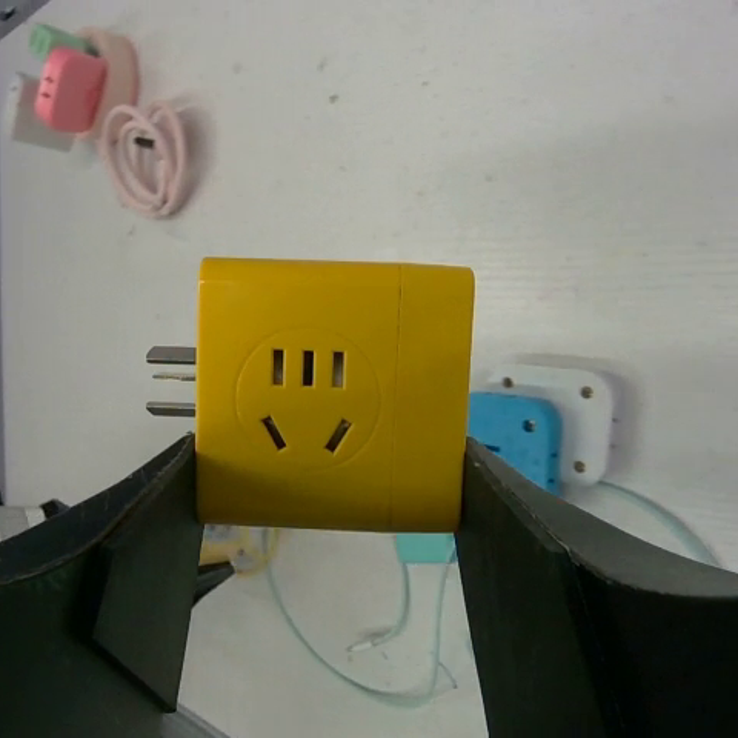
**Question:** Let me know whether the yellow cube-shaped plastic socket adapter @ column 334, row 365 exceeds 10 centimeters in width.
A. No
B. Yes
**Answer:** A.

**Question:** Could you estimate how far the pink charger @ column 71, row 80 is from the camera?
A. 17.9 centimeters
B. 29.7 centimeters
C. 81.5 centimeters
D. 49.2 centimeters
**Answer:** D.

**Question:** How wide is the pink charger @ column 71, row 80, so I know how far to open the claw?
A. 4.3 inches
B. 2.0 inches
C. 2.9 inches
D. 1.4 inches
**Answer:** B.

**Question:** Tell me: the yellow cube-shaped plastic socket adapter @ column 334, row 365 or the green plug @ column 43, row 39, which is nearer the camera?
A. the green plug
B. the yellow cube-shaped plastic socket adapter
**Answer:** B.

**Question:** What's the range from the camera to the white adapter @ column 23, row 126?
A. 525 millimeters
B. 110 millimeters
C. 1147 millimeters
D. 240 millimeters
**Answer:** A.

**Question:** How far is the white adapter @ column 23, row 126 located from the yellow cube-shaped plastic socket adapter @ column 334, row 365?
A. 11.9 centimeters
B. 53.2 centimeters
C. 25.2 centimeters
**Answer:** B.

